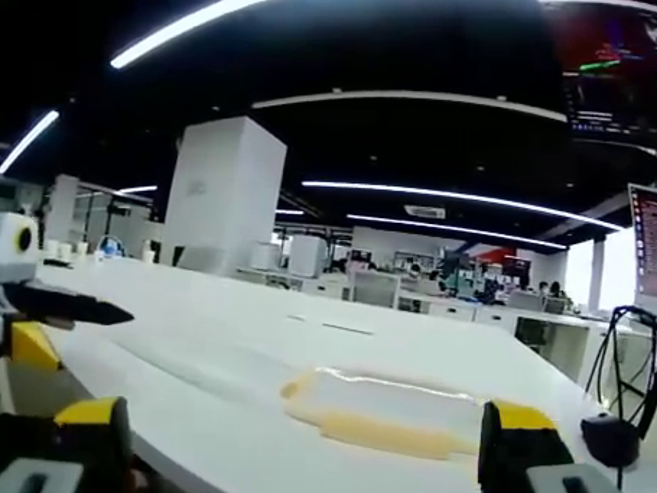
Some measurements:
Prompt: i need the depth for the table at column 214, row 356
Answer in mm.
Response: Somewhere near 369 mm.

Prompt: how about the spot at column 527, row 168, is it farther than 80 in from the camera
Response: yes

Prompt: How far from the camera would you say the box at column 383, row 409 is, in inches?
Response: About 11.1 in from the camera.

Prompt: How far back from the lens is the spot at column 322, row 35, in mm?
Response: Its depth is about 2130 mm.

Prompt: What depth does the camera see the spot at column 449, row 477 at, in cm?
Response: About 16.5 cm.

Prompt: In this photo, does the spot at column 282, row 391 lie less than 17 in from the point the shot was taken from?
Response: yes

